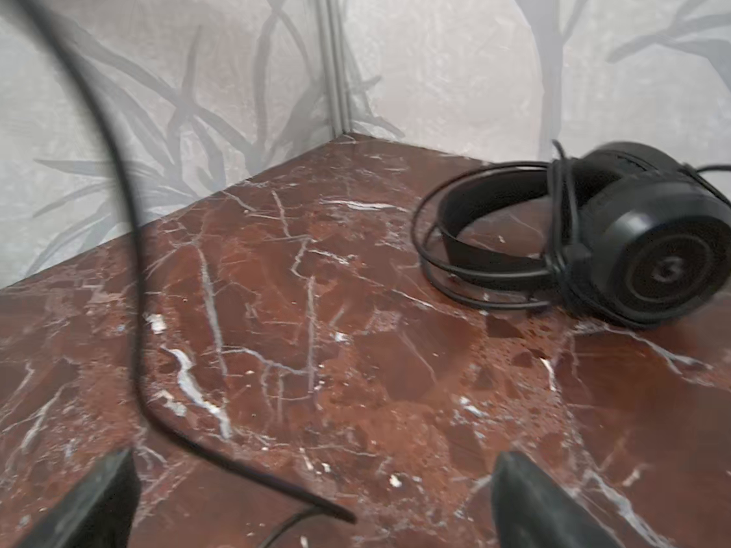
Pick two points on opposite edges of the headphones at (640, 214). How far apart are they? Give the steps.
Actual size ~ 13.4 cm
Edges: (626, 326), (649, 146)
Apparent size = sqrt((649 - 626)**2 + (326 - 146)**2) = 181 px
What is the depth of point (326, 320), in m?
0.39
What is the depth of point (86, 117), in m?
0.62
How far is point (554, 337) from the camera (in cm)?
33.3
